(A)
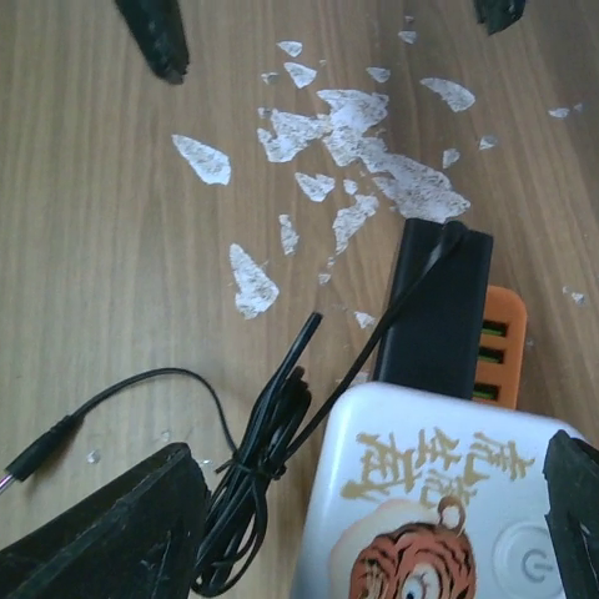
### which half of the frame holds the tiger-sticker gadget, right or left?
right

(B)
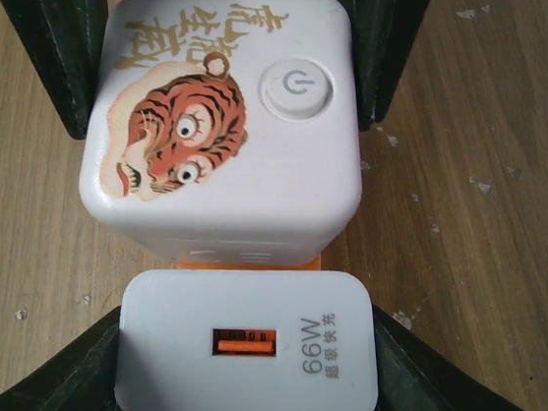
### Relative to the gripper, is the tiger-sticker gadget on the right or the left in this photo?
left

